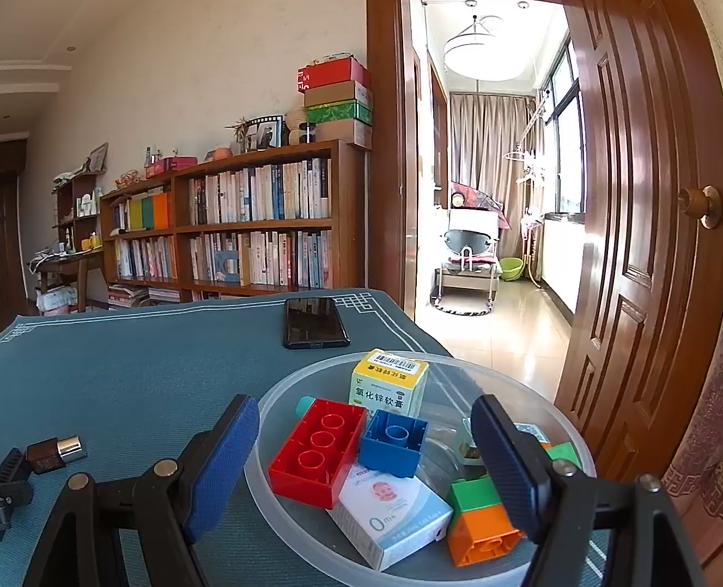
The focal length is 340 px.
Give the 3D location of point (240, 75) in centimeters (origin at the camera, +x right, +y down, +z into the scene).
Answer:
(-56.1, -102.3, 125.3)

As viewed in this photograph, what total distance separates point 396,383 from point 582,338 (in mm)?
1135

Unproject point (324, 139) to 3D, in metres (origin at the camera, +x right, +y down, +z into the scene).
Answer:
(-0.123, -0.516, 1.034)

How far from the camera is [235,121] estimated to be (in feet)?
4.264

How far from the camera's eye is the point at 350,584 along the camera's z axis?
9.2cm

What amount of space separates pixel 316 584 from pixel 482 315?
291.3 cm

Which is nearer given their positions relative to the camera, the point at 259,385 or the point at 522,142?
the point at 259,385

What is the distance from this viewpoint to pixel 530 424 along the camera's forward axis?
0.223 m

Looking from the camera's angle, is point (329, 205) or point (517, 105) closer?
point (329, 205)

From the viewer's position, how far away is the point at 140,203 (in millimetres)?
1486

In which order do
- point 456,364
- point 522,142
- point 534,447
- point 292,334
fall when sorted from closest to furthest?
point 534,447
point 456,364
point 292,334
point 522,142

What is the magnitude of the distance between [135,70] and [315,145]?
5.794ft

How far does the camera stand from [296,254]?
3.913 ft

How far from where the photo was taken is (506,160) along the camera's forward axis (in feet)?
13.491

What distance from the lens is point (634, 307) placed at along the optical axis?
62.5cm

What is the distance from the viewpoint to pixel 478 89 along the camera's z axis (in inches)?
150.56

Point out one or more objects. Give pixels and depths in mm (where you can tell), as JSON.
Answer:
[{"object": "red brick", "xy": [316, 451], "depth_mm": 151}, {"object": "round clear tray", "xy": [284, 511]}, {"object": "black phone", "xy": [314, 323], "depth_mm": 429}, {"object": "blue brick", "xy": [393, 442], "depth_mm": 161}]

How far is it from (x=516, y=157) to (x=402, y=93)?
369.2cm
